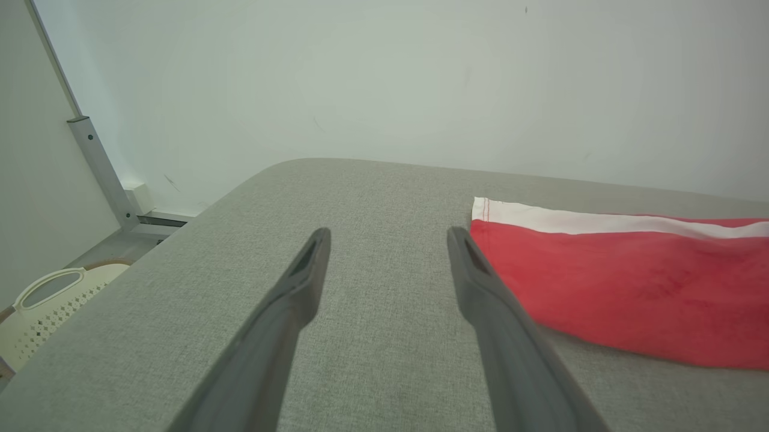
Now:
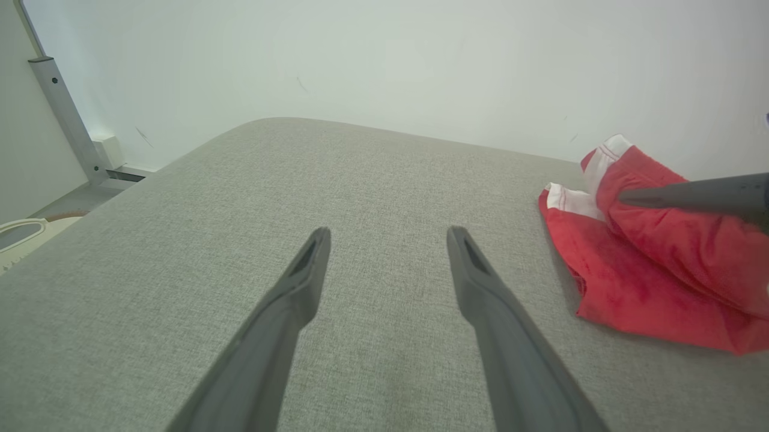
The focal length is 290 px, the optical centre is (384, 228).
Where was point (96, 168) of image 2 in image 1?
[128, 215]
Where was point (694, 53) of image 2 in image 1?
[699, 65]
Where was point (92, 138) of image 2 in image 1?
[124, 187]
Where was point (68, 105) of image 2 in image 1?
[102, 158]
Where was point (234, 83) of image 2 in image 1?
[254, 129]
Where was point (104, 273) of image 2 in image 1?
[154, 326]
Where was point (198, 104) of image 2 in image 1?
[222, 150]
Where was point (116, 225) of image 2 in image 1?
[160, 278]
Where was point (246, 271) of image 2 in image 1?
hidden
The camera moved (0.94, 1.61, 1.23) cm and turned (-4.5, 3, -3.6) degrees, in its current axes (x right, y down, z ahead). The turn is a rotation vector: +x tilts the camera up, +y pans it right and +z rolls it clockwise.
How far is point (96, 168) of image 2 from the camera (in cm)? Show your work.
In image 1: (128, 215)
Lens distortion: too large to triangulate
Estimated depth ≈ 76.6 cm
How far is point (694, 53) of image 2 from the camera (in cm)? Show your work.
In image 1: (699, 65)
Lens distortion: too large to triangulate
Estimated depth ≈ 47.9 cm
